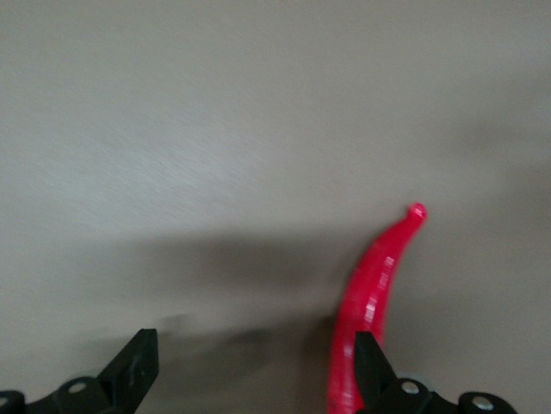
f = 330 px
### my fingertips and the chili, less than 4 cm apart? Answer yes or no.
No

